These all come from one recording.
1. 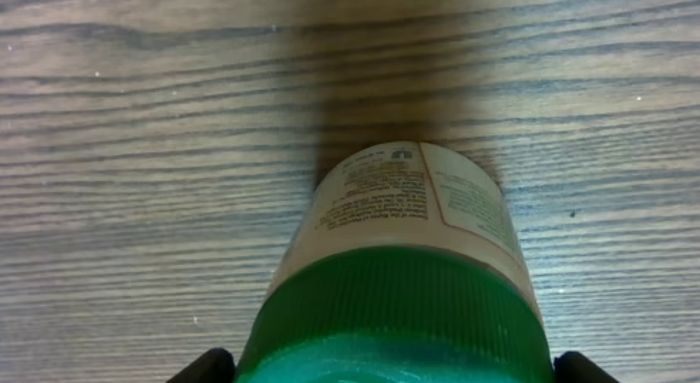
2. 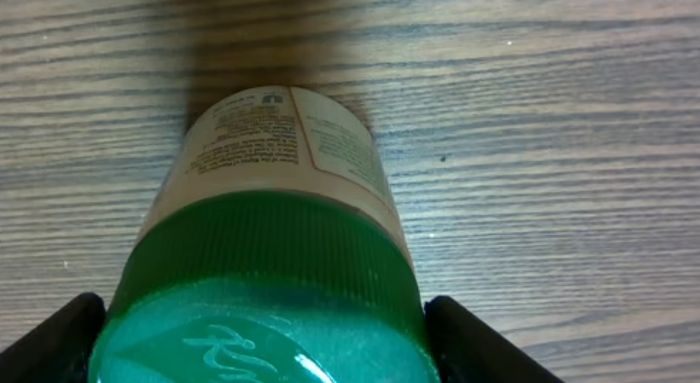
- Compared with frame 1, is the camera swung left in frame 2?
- no
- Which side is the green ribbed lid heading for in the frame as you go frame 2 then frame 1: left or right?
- right
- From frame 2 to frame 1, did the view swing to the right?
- no
